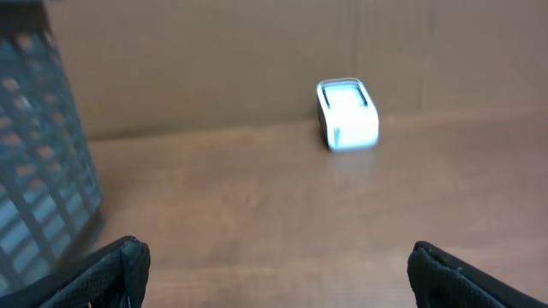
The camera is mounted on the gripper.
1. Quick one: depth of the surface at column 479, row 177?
Approx. 38.9 centimetres
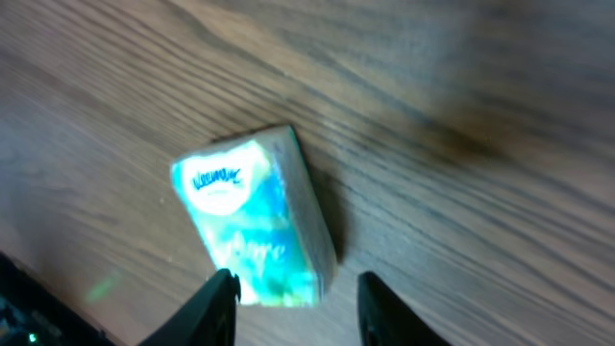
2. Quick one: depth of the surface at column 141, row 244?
Approx. 22.6 centimetres
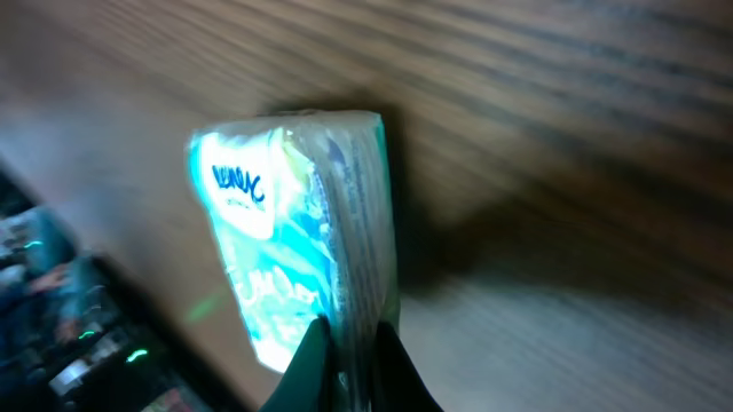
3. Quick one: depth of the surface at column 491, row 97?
Approx. 6.3 centimetres
